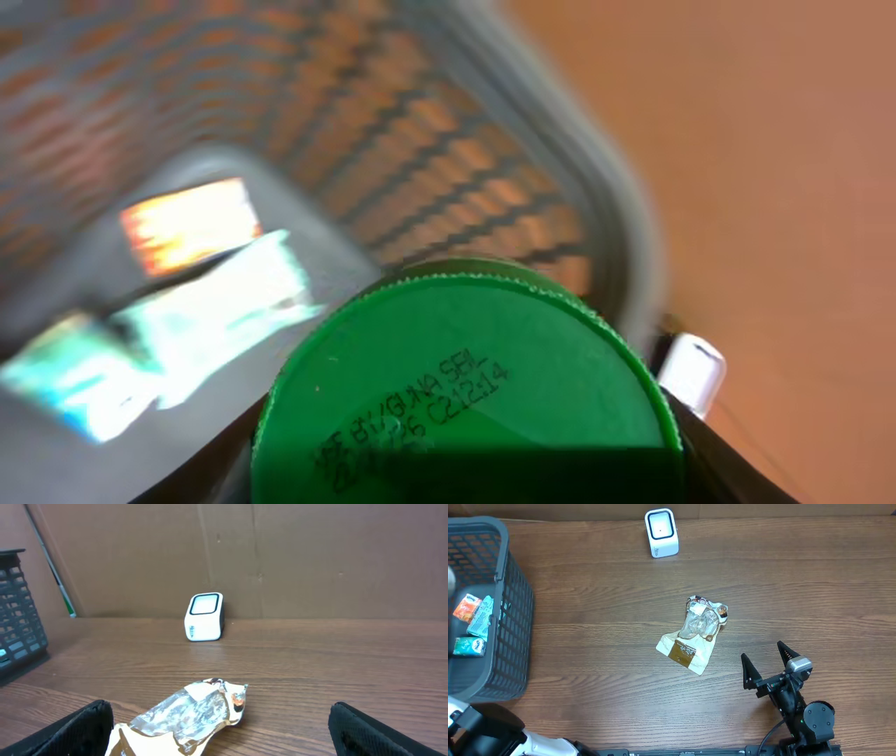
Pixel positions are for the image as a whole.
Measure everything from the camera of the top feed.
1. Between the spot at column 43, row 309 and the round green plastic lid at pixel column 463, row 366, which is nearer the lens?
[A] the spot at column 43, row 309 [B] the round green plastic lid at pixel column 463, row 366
[B]
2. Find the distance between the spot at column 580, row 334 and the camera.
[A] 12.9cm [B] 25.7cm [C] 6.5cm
[C]
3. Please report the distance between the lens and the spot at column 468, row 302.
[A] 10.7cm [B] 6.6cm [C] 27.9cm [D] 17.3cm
[B]
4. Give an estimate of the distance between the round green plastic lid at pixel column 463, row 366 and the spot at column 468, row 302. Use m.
0.009m
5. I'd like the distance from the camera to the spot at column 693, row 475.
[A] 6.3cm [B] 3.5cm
[A]
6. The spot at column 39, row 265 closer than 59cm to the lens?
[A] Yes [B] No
[A]
